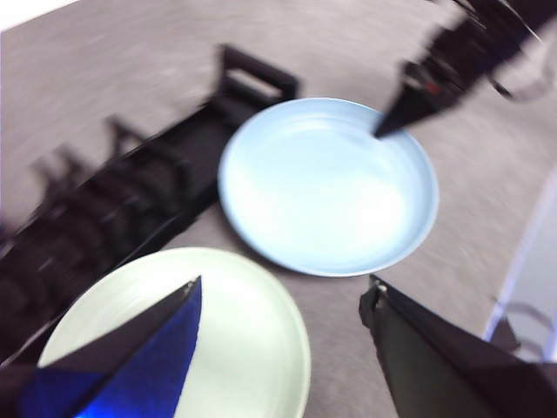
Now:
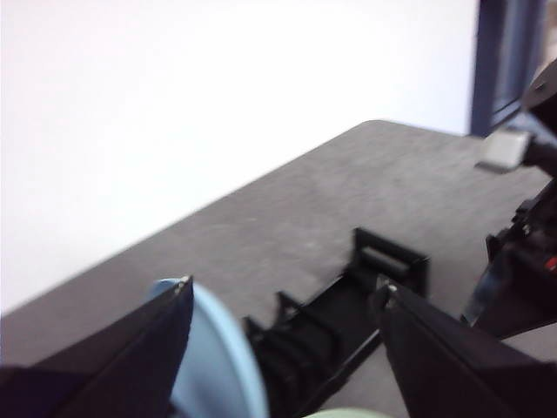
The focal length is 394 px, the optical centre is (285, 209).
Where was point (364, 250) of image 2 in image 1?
[231, 72]
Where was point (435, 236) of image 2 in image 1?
[318, 66]
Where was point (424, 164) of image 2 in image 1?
out of view
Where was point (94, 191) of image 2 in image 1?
out of view
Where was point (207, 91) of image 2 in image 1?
out of view
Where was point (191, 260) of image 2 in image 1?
[6, 87]
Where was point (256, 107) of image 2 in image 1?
out of view
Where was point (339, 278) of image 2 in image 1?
[200, 108]
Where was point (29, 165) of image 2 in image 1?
out of view
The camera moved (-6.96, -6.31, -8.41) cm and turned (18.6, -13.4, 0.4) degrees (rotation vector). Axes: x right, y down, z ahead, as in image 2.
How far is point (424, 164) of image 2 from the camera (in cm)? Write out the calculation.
Same point in image 1: out of view, so can't triangulate
Estimated depth ≈ 89.0 cm
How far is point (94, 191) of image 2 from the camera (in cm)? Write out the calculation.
Same point in image 1: out of view, so can't triangulate
Estimated depth ≈ 70.6 cm
